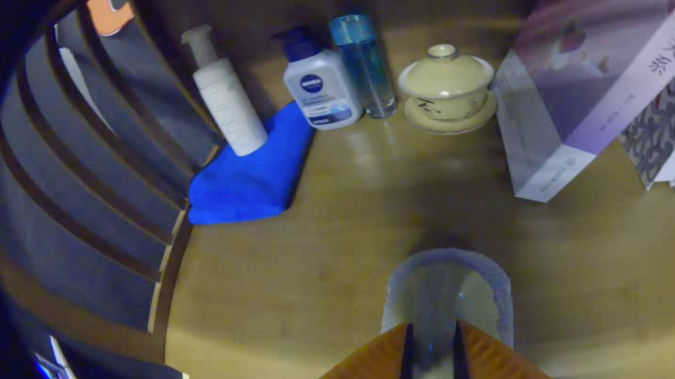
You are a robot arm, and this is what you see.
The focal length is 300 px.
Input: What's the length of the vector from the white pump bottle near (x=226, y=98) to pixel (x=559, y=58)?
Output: Around 310mm.
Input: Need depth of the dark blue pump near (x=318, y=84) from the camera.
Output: Around 278mm.
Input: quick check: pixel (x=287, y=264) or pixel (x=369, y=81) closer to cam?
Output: Pixel (x=287, y=264).
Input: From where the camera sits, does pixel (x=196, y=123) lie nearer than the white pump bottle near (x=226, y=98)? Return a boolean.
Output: False
